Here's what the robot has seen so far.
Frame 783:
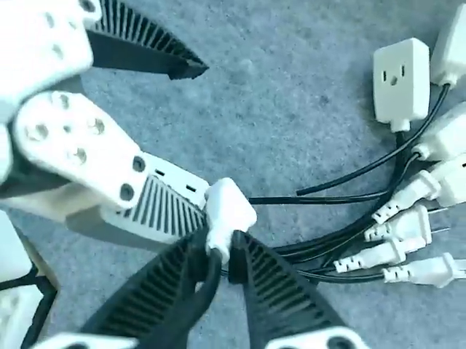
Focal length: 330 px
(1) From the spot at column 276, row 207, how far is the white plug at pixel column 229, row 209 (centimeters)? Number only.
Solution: 7.0
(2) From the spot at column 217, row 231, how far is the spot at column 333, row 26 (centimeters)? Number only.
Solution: 18.1
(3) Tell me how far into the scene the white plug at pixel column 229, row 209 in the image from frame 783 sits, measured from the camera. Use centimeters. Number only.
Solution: 14.0
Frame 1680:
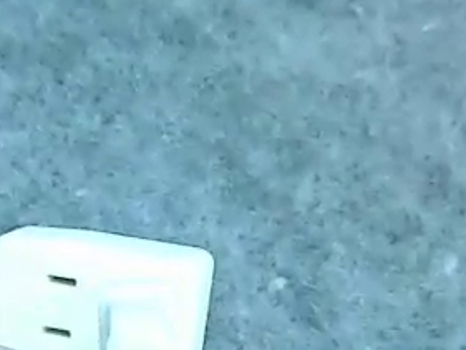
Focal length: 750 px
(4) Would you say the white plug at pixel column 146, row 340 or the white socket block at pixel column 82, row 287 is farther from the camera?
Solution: white socket block
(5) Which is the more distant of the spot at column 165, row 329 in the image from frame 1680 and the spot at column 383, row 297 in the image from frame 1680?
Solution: spot at column 383, row 297 in the image from frame 1680
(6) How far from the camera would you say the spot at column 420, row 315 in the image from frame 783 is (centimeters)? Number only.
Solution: 19.2
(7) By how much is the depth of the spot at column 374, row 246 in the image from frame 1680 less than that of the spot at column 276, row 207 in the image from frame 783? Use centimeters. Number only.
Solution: 3.4
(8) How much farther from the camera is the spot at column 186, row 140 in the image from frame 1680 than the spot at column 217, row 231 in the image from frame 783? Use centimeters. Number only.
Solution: 4.8
